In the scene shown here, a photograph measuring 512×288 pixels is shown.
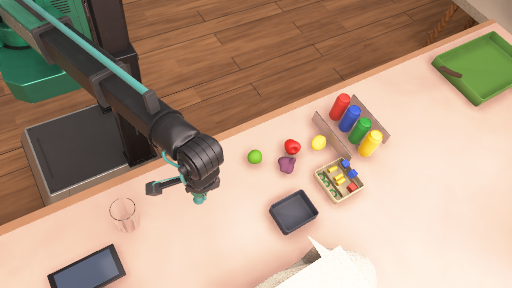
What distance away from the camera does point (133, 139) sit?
1608 mm

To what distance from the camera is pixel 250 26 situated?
277.9 cm

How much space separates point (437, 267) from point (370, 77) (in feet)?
2.627

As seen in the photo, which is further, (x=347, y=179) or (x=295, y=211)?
(x=347, y=179)

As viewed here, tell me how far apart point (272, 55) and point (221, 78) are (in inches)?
17.39

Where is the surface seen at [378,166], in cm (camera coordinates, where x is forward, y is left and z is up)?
(135.3, -44.9, -8.2)

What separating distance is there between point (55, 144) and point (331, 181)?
4.329ft

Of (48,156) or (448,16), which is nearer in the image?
(48,156)

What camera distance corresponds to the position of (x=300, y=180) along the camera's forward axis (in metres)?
1.274

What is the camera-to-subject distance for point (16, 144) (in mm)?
2003

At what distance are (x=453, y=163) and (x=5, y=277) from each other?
151.2 cm

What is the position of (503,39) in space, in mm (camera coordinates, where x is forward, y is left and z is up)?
(1798, -1205, 509)

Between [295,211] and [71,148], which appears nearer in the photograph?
[295,211]

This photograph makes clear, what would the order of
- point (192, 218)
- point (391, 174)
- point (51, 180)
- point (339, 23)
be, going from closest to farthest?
point (192, 218)
point (391, 174)
point (51, 180)
point (339, 23)

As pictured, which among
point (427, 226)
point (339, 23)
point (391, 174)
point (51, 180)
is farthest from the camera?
point (339, 23)

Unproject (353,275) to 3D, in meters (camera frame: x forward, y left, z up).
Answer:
(0.964, -0.255, -0.343)

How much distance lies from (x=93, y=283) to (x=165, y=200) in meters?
0.301

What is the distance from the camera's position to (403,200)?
129.2cm

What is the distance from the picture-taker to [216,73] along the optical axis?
8.145ft

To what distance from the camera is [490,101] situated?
1624mm

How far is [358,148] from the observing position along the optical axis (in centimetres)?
136.0

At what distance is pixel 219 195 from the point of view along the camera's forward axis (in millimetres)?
1200

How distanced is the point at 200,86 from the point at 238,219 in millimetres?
1414
